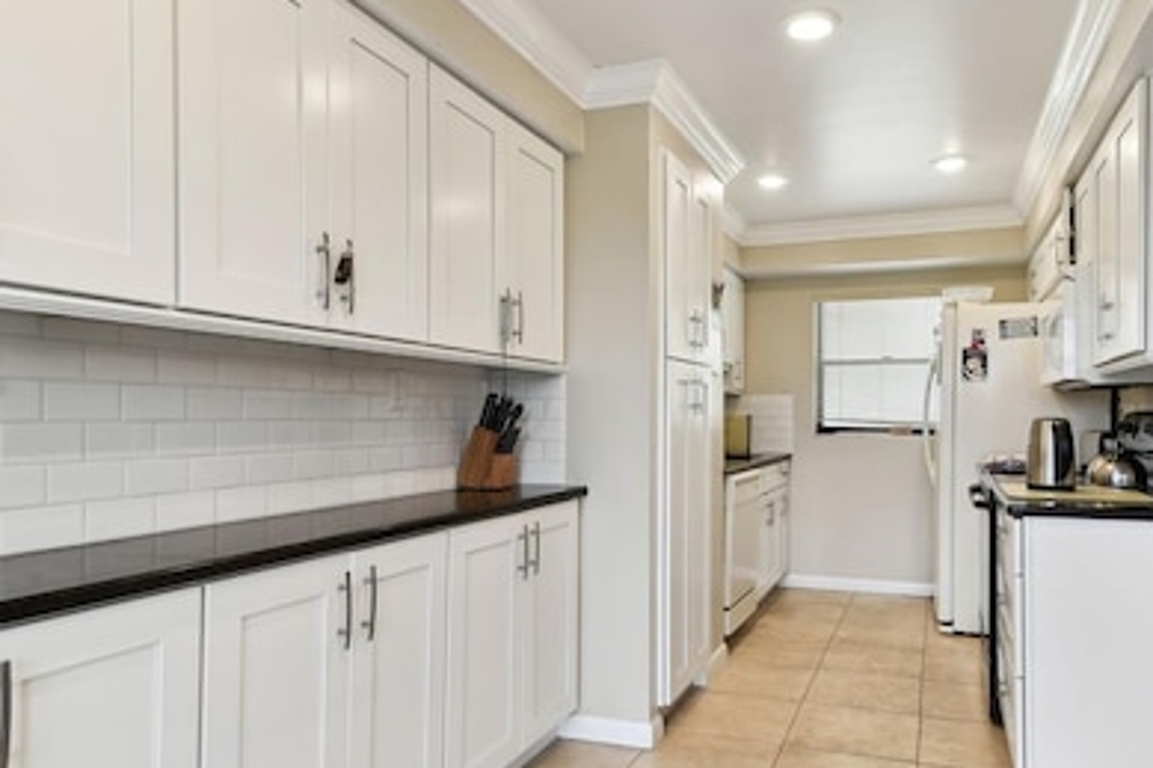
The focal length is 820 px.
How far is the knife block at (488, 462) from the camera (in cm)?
295.6
